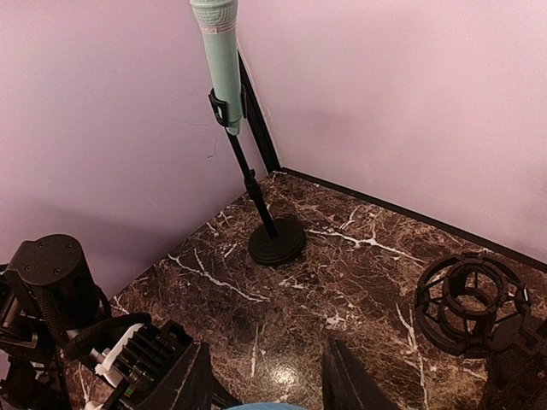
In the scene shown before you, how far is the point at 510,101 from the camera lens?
0.865 ft

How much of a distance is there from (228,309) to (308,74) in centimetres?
45.2

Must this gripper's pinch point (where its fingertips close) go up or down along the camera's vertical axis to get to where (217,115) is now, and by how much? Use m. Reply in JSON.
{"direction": "up", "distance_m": 0.167}

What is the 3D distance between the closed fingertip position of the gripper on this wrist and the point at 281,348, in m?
0.33

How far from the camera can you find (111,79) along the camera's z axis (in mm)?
495

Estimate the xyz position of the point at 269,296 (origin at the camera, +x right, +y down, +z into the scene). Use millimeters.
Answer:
(7, 150, 467)

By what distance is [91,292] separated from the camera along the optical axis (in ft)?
0.65

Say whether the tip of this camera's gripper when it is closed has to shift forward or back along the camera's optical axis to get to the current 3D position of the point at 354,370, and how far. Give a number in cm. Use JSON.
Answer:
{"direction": "back", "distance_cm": 2.3}

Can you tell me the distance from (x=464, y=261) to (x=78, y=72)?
2.480 ft

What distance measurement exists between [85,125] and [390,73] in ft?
1.83

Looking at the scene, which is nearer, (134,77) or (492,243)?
(492,243)

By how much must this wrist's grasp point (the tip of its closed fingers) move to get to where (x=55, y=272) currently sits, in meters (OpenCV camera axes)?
(-0.151, -0.004, 0.075)

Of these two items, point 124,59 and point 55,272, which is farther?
point 124,59

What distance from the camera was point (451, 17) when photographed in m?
0.26

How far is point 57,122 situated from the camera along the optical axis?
451 millimetres

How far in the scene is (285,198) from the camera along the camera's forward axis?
0.66m

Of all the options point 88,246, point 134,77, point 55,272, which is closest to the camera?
point 55,272

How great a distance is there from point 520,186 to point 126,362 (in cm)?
49.0

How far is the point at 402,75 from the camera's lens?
0.37 meters

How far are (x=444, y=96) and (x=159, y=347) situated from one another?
17.12 inches

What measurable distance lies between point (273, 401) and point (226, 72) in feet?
1.33

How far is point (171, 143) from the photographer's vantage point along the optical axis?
2.054 feet

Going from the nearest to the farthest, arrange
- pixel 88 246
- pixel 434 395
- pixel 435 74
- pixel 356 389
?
1. pixel 356 389
2. pixel 434 395
3. pixel 435 74
4. pixel 88 246

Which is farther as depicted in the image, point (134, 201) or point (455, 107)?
point (134, 201)

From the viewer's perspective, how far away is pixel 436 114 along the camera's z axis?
36.9cm

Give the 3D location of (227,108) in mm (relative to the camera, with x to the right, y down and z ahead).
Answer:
(-46, -117, 339)

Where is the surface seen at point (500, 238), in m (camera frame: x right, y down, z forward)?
(0.398, 0.056, 0.384)
